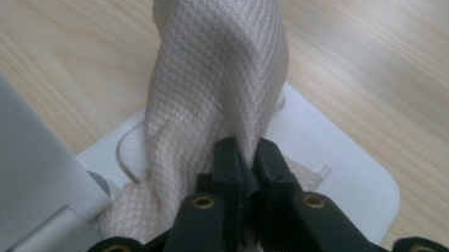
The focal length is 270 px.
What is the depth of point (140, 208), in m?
0.095
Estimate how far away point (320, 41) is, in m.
0.198
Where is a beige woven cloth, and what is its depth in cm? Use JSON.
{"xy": [219, 73], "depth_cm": 9.5}
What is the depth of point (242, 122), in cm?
9.3
